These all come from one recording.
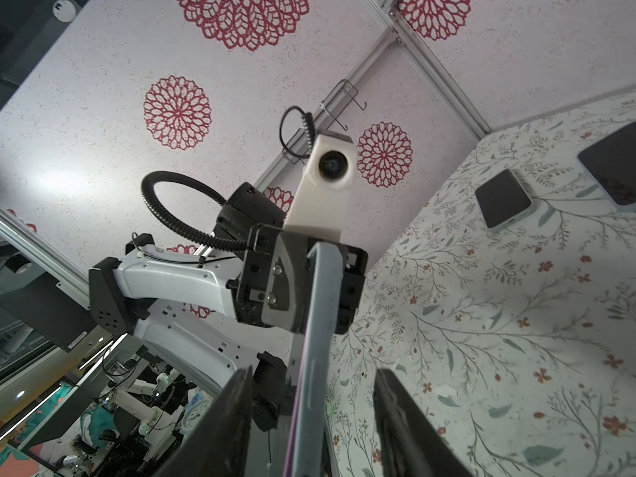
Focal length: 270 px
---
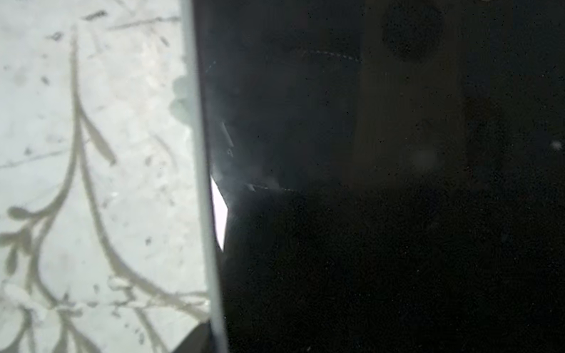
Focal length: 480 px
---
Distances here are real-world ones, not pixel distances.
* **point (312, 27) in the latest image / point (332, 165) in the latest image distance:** 24 mm
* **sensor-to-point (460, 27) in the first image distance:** 603 mm
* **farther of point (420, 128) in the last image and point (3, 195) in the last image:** point (3, 195) in the last image
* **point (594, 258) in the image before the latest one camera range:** 304 mm
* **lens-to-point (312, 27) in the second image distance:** 83 mm
